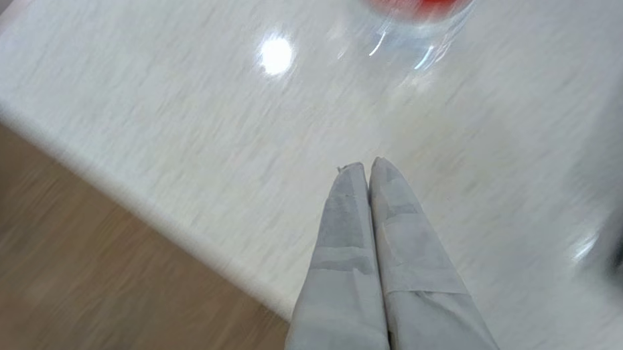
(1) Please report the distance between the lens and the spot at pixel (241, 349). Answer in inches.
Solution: 40.6in
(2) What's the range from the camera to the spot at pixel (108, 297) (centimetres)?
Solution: 105.4cm
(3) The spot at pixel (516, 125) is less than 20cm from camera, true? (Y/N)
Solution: N
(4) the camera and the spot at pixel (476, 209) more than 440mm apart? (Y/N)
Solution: N
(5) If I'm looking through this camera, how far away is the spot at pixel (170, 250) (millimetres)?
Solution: 1099mm
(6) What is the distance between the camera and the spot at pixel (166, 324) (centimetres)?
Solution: 103.5cm
